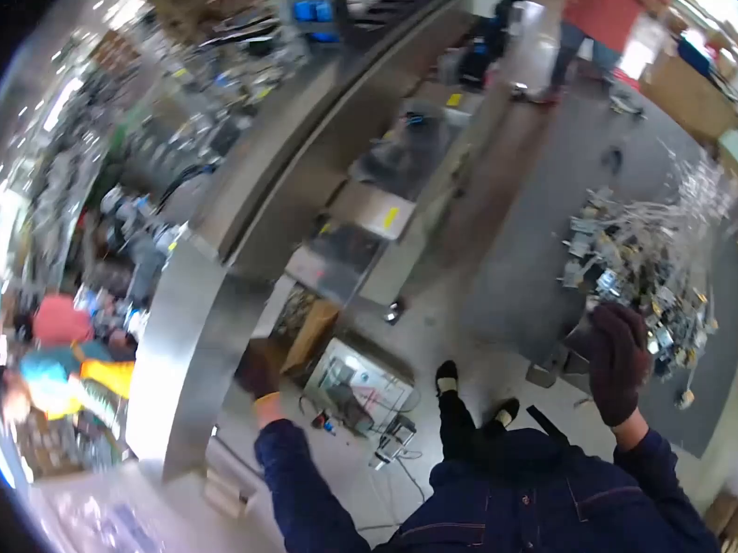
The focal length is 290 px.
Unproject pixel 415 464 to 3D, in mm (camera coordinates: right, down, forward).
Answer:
(211, 945, 1201)

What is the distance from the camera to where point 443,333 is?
1.292m

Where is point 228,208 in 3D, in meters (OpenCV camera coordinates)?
(-0.197, -0.093, 0.356)

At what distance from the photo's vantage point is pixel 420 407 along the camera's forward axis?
3.891ft

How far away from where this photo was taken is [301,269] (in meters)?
0.722

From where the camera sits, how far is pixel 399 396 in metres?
1.145

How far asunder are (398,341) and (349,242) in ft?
2.398

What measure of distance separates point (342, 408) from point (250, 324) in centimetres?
84.1

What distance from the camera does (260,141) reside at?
1.157 ft

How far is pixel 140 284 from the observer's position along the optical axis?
0.586 meters

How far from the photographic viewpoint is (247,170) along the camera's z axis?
353mm

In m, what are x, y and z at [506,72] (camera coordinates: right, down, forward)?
(0.887, -1.416, 1.426)

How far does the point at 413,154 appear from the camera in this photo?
2.405 ft

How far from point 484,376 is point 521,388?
19.8 cm

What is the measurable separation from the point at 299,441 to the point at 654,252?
0.782 meters

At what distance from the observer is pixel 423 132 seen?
0.696 metres
